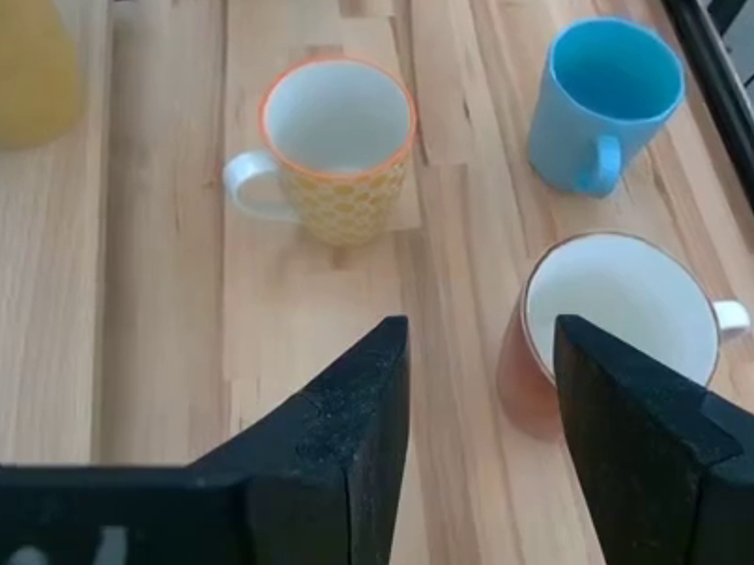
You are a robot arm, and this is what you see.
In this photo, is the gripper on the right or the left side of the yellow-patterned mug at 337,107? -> right
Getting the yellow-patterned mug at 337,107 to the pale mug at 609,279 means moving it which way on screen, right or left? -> right
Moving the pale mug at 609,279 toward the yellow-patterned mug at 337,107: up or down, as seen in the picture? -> up
